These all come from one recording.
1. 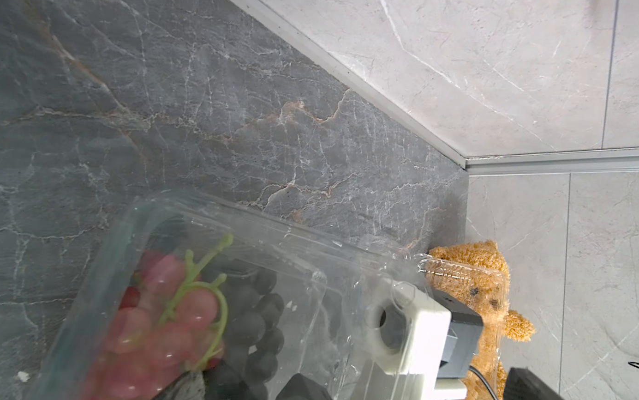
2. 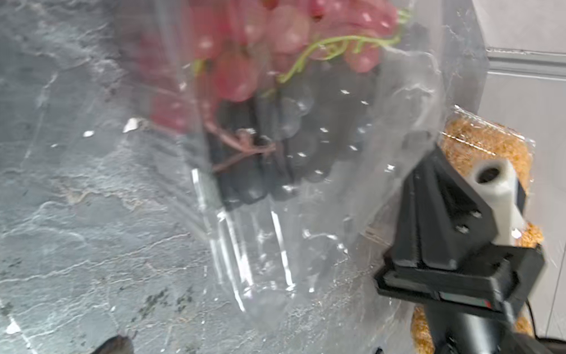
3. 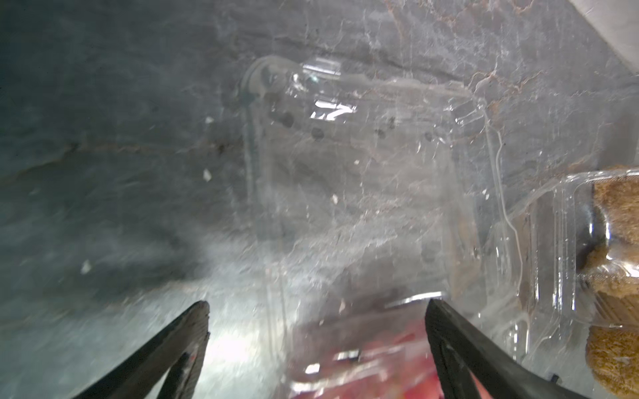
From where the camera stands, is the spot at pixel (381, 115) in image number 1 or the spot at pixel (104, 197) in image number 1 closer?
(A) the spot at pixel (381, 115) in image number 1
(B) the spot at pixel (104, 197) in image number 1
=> B
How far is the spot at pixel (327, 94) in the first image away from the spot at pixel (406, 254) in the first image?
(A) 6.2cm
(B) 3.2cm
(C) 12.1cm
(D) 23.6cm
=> D
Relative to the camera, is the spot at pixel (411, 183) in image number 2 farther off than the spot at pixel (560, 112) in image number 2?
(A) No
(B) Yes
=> A
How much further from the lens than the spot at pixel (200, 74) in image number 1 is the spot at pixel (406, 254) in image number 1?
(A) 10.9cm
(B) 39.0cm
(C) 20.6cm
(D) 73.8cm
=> C
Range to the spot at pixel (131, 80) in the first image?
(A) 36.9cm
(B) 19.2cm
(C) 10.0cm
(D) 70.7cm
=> B
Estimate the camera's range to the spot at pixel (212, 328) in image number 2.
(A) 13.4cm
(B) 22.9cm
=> B
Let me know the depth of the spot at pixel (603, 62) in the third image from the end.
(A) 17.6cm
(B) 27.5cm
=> B
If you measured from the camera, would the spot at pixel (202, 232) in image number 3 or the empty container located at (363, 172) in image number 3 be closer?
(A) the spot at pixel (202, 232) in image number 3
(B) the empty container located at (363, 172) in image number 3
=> A
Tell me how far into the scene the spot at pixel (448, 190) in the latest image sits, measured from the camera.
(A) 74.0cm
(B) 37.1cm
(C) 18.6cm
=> C
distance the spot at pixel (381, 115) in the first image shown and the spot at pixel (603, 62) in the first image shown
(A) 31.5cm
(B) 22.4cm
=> B
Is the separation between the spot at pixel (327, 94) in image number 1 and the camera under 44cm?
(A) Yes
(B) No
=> A
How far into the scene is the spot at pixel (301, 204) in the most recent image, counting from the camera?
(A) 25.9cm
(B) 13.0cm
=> B
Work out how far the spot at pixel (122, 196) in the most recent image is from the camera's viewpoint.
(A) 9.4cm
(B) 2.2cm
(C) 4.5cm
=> A
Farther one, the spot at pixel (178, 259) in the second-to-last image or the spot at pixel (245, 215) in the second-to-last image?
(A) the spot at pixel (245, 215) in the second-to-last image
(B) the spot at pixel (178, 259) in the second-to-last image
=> A
